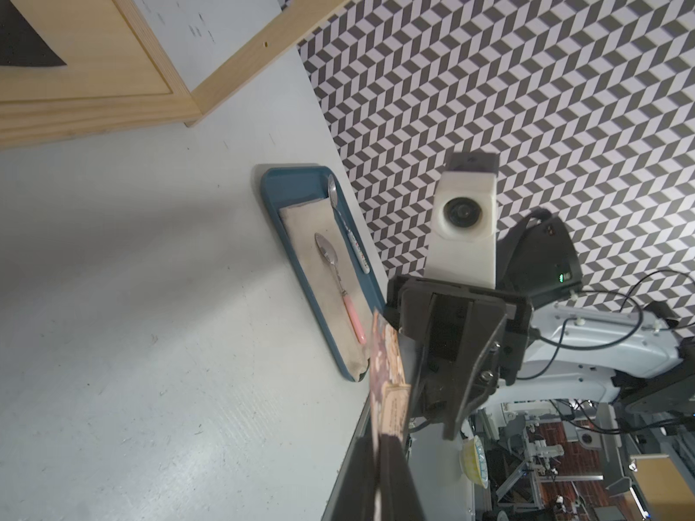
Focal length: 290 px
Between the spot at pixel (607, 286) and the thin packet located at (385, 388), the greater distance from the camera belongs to the spot at pixel (607, 286).
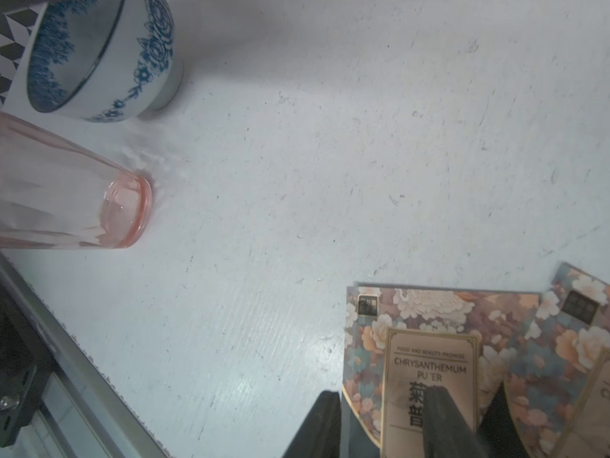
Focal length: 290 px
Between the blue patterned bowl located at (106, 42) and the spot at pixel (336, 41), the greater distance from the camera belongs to the blue patterned bowl located at (106, 42).
